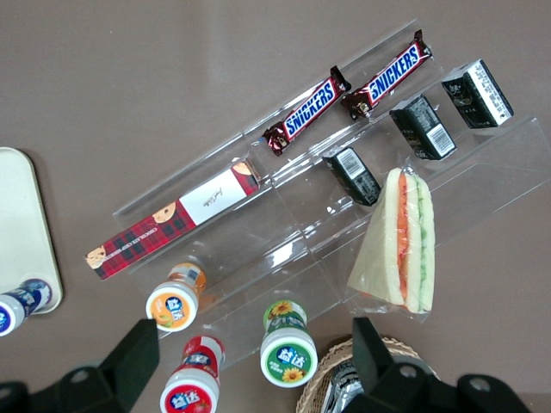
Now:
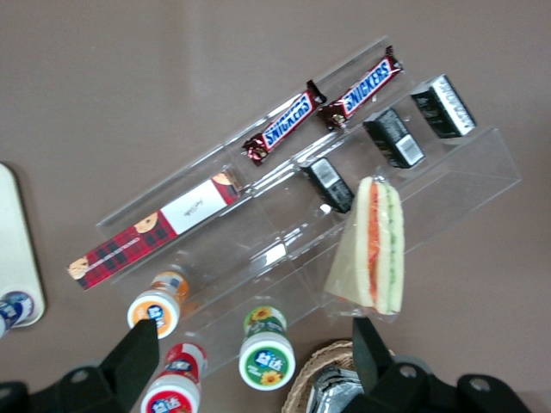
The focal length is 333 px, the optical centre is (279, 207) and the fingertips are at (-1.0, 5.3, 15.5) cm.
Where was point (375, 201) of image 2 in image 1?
[404, 194]
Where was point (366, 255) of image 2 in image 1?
[396, 250]
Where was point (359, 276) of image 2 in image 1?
[388, 272]
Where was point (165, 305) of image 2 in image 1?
[184, 297]
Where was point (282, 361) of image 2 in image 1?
[305, 358]
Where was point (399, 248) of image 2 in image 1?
[429, 243]
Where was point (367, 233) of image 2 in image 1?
[396, 227]
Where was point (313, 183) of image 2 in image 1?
[337, 174]
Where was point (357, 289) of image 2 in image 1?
[387, 286]
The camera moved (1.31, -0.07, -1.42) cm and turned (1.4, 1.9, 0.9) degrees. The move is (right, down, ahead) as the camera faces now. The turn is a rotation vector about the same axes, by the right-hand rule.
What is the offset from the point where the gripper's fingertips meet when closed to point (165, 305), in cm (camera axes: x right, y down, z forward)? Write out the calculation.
In image 1: (184, 297)
Lens distortion: small
Without the rotation = (184, 297) rotated by (-1.4, -1.9, -0.9) degrees = (173, 308)
Shift in x = 173 - 165 = 8 px, too small to triangulate
Depth by eye ≈ 37.1 cm
Right of the camera ≈ -12.7 cm
Down from the camera ≈ 11.1 cm
From the fingertips = (right, down, depth) - fingertips = (-12.7, 11.1, 37.1) - (-1.0, 5.3, 15.5) = (-11.7, 5.8, 21.6) cm
Between the fingers? no
